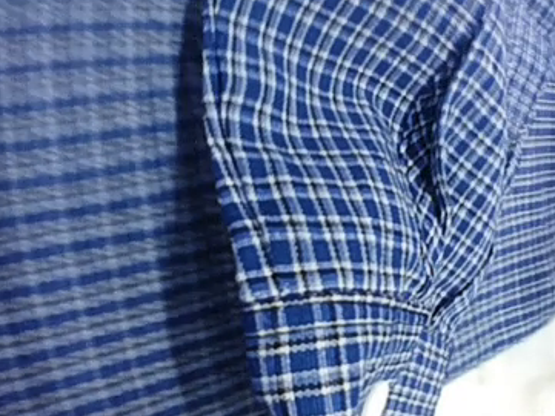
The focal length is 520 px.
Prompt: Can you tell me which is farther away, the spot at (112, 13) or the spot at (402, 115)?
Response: That's the spot at (402, 115).

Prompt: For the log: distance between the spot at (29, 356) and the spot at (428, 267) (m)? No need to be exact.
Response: Straight line: 0.10 m.

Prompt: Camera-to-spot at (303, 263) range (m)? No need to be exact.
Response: The depth is 0.10 m.

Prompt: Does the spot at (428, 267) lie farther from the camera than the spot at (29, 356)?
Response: Yep

